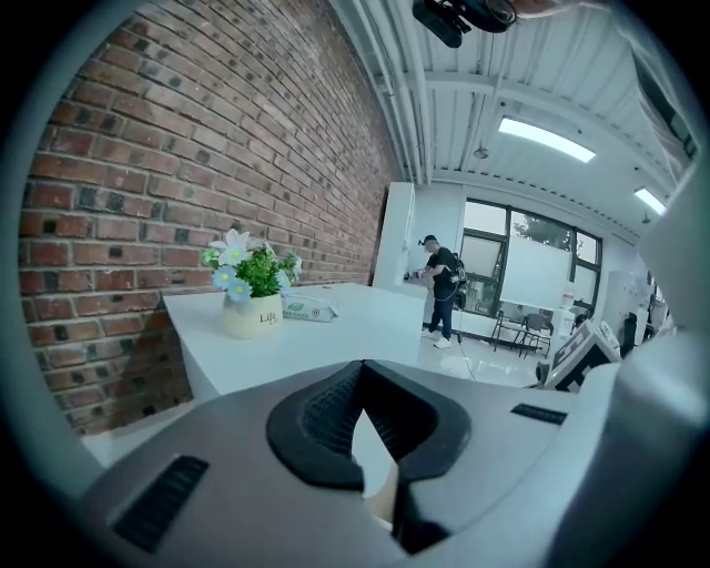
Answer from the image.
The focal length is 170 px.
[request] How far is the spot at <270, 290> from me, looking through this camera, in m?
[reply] Close to 0.295 m.
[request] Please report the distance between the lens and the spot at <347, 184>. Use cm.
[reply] About 102.6 cm from the camera.
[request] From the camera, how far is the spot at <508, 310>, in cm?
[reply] It's 240.8 cm away.
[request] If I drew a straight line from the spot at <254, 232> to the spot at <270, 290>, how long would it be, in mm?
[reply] I get 377 mm.
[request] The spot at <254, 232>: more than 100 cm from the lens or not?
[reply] No.
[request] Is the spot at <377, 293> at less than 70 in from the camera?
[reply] Yes.
